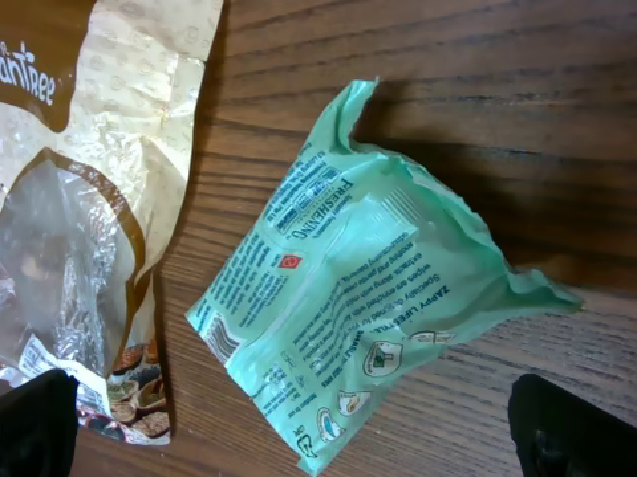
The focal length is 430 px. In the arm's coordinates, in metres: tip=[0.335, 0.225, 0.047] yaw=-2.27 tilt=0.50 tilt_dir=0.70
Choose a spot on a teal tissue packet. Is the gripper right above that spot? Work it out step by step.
Teal tissue packet: pixel (365, 280)
Spot straight below the gripper: (341, 346)
Error right in the picture ≈ 0.005 m
Error up in the picture ≈ 0.020 m
Picture right, in the arm's axes = (cos(yaw), sin(yaw)) = (cos(-2.27), sin(-2.27)) = (-0.644, -0.765)
Picture up, in the arm's axes = (-sin(yaw), cos(yaw)) = (0.765, -0.644)
Move = error right × picture right + error up × picture up = 0.005 × (-0.644, -0.765) + 0.020 × (0.765, -0.644) = (0.012, -0.017) m
Goal = tip + move = (0.335, 0.225) + (0.012, -0.017) = (0.347, 0.208) m
Length of the move = √(0.012² + (-0.017)²) = 0.021 m
Lined up (within 0.02 m)? 0.021 ≥ 0.02, so no
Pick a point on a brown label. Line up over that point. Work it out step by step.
Brown label: pixel (23, 33)
Spot straight below the gripper: (341, 346)
Error right in the picture ≈ -0.135 m
Error up in the picture ≈ 0.081 m
Picture right, in the arm's axes = (cos(yaw), sin(yaw)) = (cos(-2.27), sin(-2.27)) = (-0.644, -0.765)
Picture up, in the arm's axes = (-sin(yaw), cos(yaw)) = (0.765, -0.644)
Move = error right × picture right + error up × picture up = -0.135 × (-0.644, -0.765) + 0.081 × (0.765, -0.644) = (0.149, 0.051) m
Goal = tip + move = (0.335, 0.225) + (0.149, 0.051) = (0.484, 0.276) m
Length of the move = √(0.149² + 0.051²) = 0.157 m
Lined up before the move (within 0.02 m)? 0.157 ≥ 0.02, so no
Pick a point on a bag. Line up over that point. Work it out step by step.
Bag: pixel (70, 74)
Spot straight below the gripper: (341, 346)
Error right in the picture ≈ -0.109 m
Error up in the picture ≈ 0.066 m
Picture right, in the arm's axes = (cos(yaw), sin(yaw)) = (cos(-2.27), sin(-2.27)) = (-0.644, -0.765)
Picture up, in the arm's axes = (-sin(yaw), cos(yaw)) = (0.765, -0.644)
Move = error right × picture right + error up × picture up = -0.109 × (-0.644, -0.765) + 0.066 × (0.765, -0.644) = (0.121, 0.041) m
Goal = tip + move = (0.335, 0.225) + (0.121, 0.041) = (0.456, 0.266) m
Length of the move = √(0.121² + 0.041²) = 0.128 m
Lined up before the move (within 0.02 m)? 0.128 ≥ 0.02, so no
